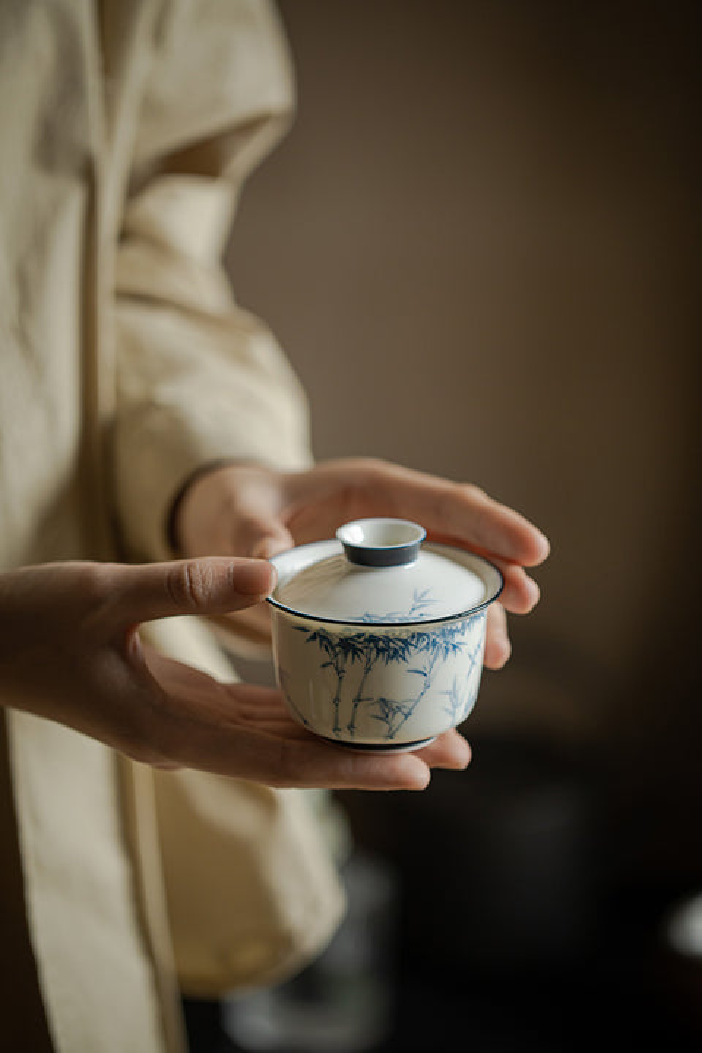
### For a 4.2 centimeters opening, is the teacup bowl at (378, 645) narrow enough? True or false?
false

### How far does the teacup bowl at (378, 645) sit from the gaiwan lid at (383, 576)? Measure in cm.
That's roughly 3.5 centimeters.

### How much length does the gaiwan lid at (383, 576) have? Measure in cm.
Around 9.0 centimeters long.

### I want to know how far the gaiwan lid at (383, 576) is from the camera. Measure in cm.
51.7 centimeters from the camera.

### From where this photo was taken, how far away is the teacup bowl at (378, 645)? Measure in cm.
Roughly 49.3 centimeters.

